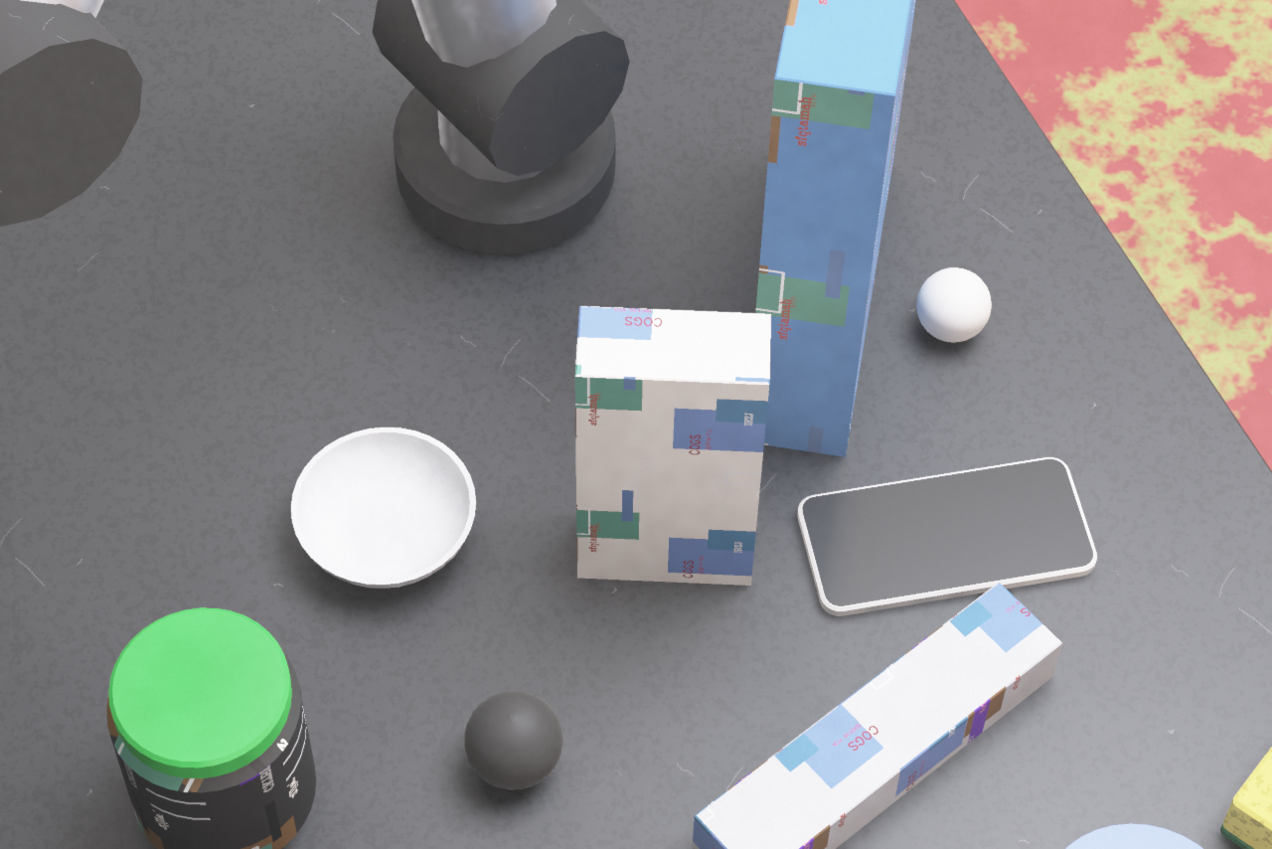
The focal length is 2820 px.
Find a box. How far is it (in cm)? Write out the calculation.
Location: (669, 442)
Edges: (575, 442), (763, 449)
Size in the image = √((763 − 575)² + (449 − 442)²) = 188 px
Actual size ≈ 8.9 cm
Depth = focal length × actual size ÷ size in the image = 2820 × 8.9 ÷ 188 = 133.5 cm
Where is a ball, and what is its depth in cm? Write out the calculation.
Location: (954, 304)
Edges: (937, 271), (970, 337)
Size in the image = √((970 − 937)² + (337 − 271)²) = 74 px
Actual size ≈ 3.9 cm
Depth = focal length × actual size ÷ size in the image = 2820 × 3.9 ÷ 74 = 148.6 cm
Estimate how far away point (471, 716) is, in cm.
135.9
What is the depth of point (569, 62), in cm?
145.4
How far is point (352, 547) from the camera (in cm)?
144.5
